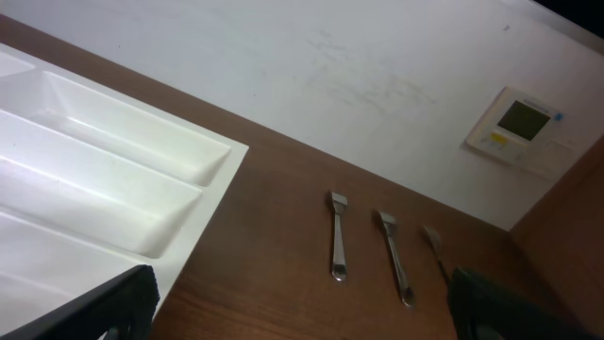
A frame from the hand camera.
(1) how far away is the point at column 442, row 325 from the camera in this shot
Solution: 35.7 cm
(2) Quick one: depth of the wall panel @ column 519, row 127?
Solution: 58.0 cm
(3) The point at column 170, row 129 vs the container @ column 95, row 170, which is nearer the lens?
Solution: the container @ column 95, row 170
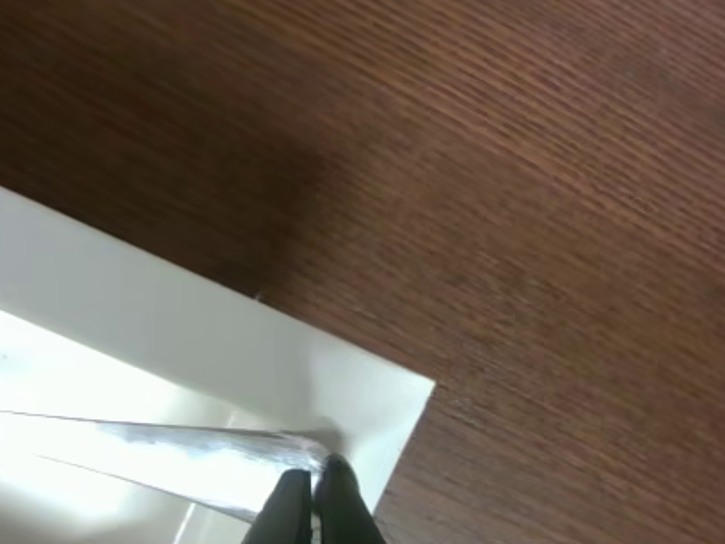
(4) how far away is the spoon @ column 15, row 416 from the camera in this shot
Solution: 13.8 cm
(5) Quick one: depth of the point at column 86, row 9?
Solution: 14.1 cm
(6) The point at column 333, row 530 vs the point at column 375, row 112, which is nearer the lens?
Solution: the point at column 333, row 530
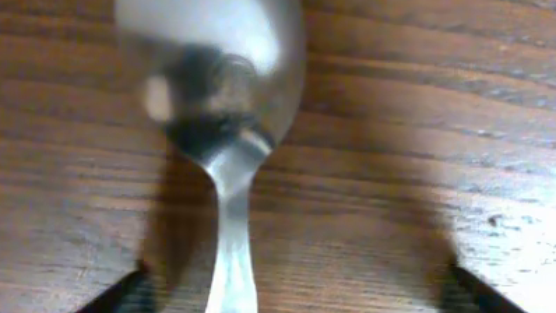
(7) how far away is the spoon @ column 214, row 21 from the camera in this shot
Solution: 6.5 cm
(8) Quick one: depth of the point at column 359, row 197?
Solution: 8.9 cm
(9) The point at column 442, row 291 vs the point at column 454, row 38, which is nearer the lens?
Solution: the point at column 454, row 38
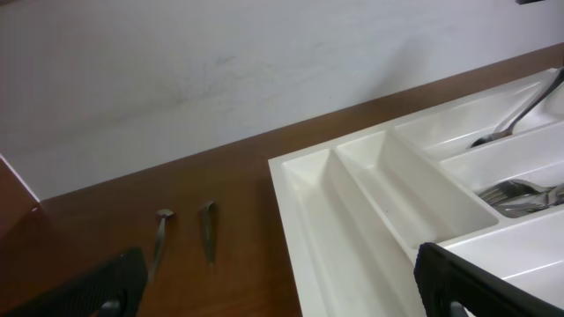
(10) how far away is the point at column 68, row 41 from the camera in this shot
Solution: 51.0 cm
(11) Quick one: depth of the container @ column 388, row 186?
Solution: 37.1 cm
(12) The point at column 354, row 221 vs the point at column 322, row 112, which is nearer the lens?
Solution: the point at column 354, row 221
